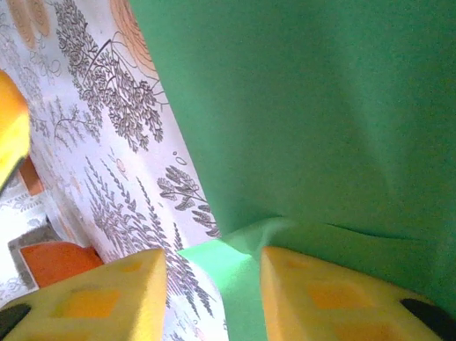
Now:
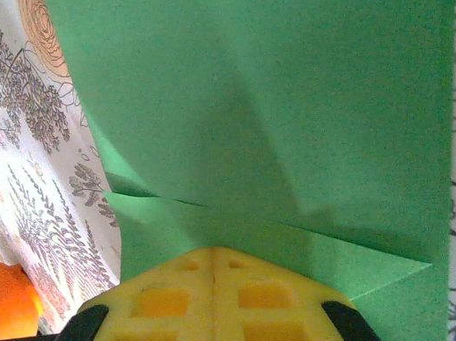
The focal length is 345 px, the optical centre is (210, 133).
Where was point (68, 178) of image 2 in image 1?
[156, 179]
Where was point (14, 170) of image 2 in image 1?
[92, 163]
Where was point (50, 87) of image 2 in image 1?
[142, 83]
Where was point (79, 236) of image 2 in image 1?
[164, 237]
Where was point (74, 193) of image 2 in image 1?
[162, 195]
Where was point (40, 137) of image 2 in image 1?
[124, 134]
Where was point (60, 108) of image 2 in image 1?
[153, 106]
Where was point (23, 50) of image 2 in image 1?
[110, 42]
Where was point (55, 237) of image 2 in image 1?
[134, 232]
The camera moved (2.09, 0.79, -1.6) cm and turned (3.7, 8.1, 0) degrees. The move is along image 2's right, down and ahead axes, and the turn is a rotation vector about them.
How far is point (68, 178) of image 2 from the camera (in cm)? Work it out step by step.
Match in image 1: (156, 179)
Lens distortion: small
With the camera's turn undone = (156, 179) rotated by (-3.7, -8.1, 0) degrees = (104, 204)
Shift in x = 104 − 68 = 36 px
Pixels from centre = 104 − 210 = -106 px
Depth = (focal length × move right − pixels from centre × move ahead) ÷ shift = (345 × 2.09 − (-106) × (-1.6)) ÷ 36 = (721.05 − 169.6) ÷ 36 = 551.45 ÷ 36 = 15.3 cm
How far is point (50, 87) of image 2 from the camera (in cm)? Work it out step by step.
Match in image 1: (142, 83)
Lens distortion: small
With the camera's turn undone = (142, 83) rotated by (-3.7, -8.1, 0) degrees = (90, 104)
Shift in x = 90 − 50 = 40 px
Pixels from centre = 90 − 210 = -120 px
Depth = (focal length × move right − pixels from centre × move ahead) ÷ shift = (345 × 2.09 − (-120) × (-1.6)) ÷ 40 = (721.05 − 192) ÷ 40 = 529.05 ÷ 40 = 13.2 cm
